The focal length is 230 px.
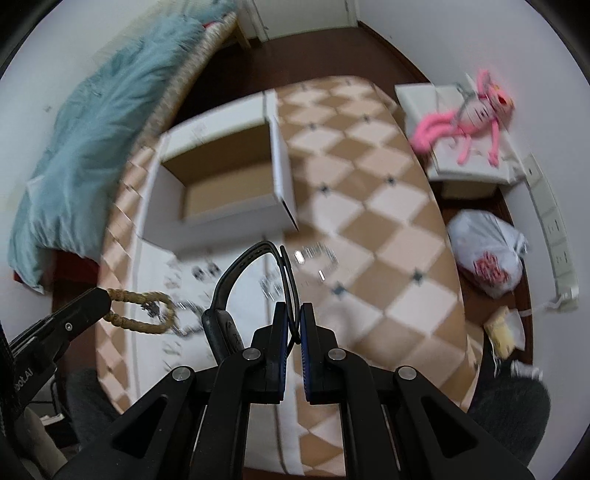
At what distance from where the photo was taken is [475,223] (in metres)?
0.497

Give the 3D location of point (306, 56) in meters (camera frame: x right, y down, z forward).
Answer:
(0.094, -1.358, 1.153)

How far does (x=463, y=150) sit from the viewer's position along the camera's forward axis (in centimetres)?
48.7

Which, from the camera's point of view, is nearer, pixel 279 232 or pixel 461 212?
pixel 279 232

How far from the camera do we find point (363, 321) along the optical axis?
0.683 feet

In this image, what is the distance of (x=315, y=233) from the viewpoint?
0.249 m

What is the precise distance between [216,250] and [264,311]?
0.099 metres

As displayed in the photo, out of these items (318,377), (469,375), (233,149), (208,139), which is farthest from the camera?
(233,149)

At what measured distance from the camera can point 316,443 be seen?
0.174m

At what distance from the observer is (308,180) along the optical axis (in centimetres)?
27.3

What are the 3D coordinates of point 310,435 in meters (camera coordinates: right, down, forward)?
(0.017, 0.192, 0.179)

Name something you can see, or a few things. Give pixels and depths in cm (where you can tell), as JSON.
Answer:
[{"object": "checkered tablecloth", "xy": [369, 207], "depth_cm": 24.4}, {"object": "black smartwatch", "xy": [222, 330], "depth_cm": 11.1}, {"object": "white plastic bag", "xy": [487, 255], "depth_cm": 42.5}, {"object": "pink plush toy", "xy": [468, 115]}]

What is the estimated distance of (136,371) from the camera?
0.244 meters

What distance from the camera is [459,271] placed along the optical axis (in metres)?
0.565

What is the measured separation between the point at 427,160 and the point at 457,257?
0.948 ft

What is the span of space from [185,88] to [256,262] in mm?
818

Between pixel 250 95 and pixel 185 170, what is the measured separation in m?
1.129
